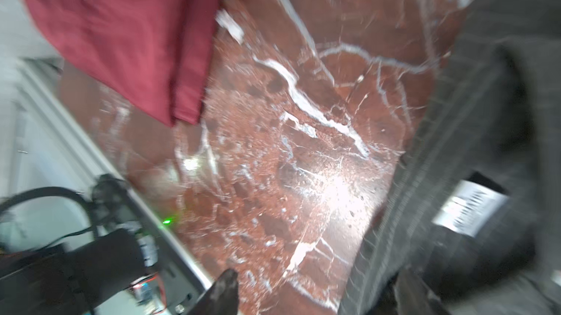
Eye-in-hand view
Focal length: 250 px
Can you tell me which way the gripper should slide sideways to line up with the white label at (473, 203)?
A) left
B) right
B
Quick check: if the gripper pushes 0.064 m straight ahead, do the fingertips go beyond the white label?
A) Yes
B) No
A
